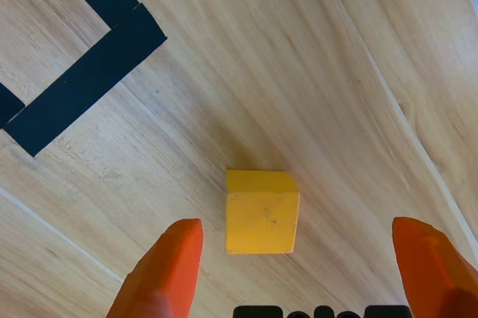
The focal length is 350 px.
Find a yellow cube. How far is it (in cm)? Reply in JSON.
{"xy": [260, 212], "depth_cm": 19.2}
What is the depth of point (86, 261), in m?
0.228
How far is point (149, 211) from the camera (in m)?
0.222
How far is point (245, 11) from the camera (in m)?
0.185
